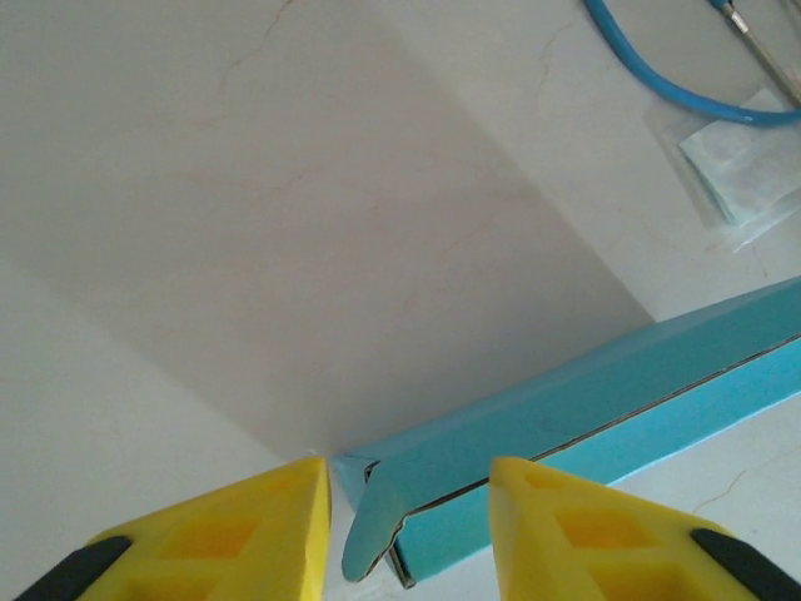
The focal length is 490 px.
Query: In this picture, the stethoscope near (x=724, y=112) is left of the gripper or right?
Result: From what I can see, right.
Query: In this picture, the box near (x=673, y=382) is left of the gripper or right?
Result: From what I can see, right.
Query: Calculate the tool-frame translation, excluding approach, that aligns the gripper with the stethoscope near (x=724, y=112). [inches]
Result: It's 8.0in right and 1.8in up in the gripper's frame.
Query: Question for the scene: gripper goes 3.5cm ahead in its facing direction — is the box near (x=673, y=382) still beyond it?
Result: Yep.
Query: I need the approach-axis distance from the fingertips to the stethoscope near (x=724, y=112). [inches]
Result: 10.5in or so.
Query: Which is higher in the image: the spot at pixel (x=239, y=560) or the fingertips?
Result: In the image, the fingertips appear higher than the spot at pixel (x=239, y=560).
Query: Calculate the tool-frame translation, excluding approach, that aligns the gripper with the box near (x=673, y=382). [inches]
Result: To center the box near (x=673, y=382) on the tool axis, the gripper moves 3.4in right and 0.9in down.
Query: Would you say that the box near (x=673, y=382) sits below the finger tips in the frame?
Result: Nope.
